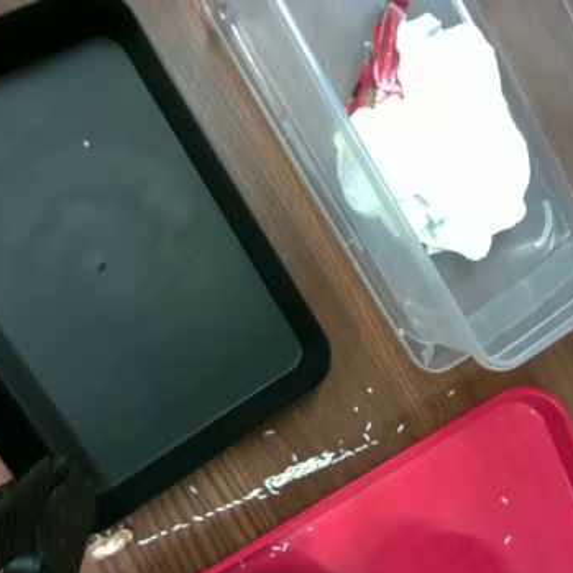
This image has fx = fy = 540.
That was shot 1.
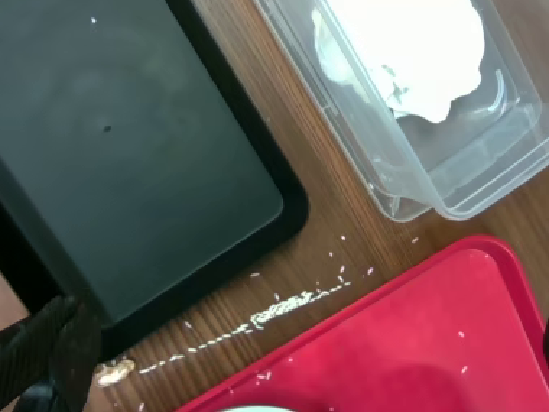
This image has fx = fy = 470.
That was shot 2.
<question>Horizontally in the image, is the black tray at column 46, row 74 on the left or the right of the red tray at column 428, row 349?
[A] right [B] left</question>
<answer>B</answer>
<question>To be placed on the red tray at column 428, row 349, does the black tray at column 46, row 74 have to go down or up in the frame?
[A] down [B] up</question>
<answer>A</answer>
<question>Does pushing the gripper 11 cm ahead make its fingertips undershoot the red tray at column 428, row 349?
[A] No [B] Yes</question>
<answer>B</answer>
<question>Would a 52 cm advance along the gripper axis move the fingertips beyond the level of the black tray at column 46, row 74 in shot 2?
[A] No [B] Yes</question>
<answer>B</answer>
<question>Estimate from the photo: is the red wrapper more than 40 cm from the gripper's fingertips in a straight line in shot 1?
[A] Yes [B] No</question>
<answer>B</answer>
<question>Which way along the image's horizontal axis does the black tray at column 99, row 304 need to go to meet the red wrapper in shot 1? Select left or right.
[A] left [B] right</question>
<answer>B</answer>
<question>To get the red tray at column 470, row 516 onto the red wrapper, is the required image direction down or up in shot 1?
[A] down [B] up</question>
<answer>B</answer>
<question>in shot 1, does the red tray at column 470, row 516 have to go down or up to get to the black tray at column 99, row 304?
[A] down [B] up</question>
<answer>B</answer>
